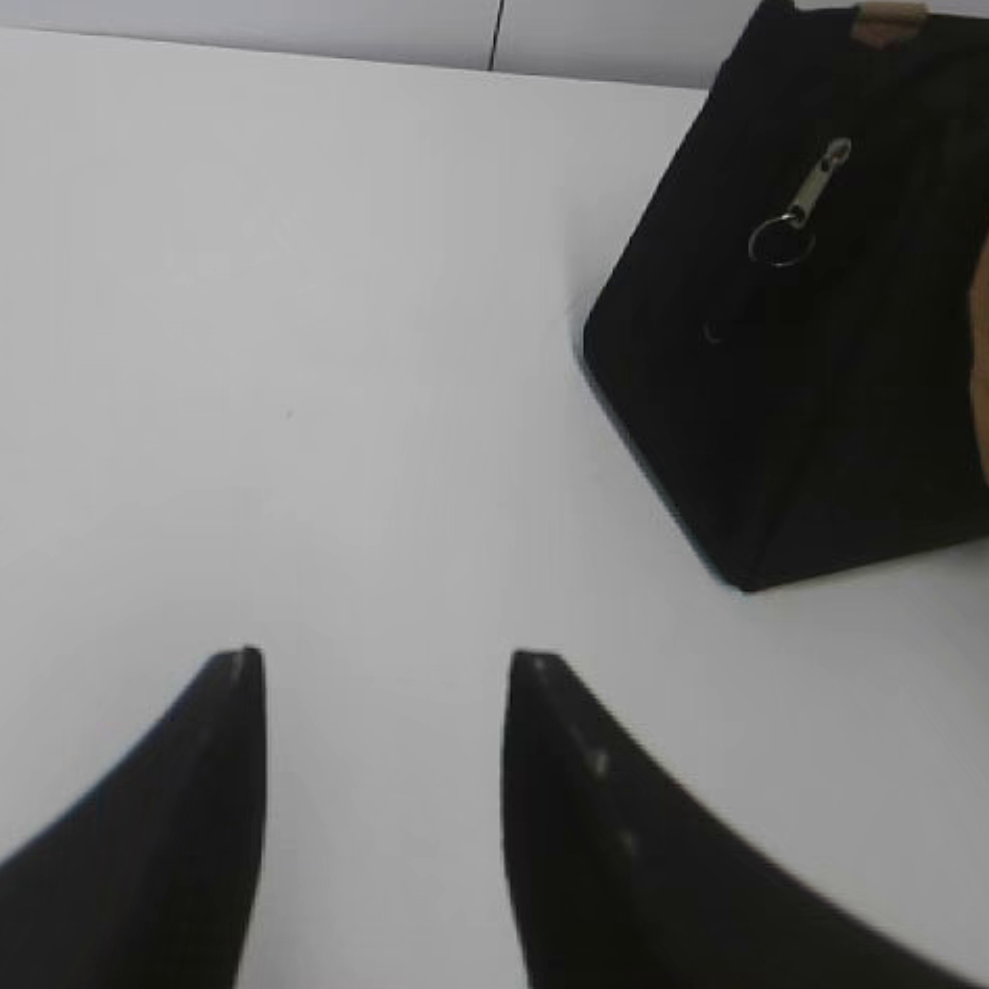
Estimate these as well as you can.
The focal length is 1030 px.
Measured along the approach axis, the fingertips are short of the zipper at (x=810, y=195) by 11.1 inches.
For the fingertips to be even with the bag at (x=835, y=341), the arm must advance 10.1 inches.
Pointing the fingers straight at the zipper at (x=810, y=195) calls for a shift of 6.2 inches to the right and 1.0 inches up.
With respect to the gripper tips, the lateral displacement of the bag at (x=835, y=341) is 6.4 inches to the right.
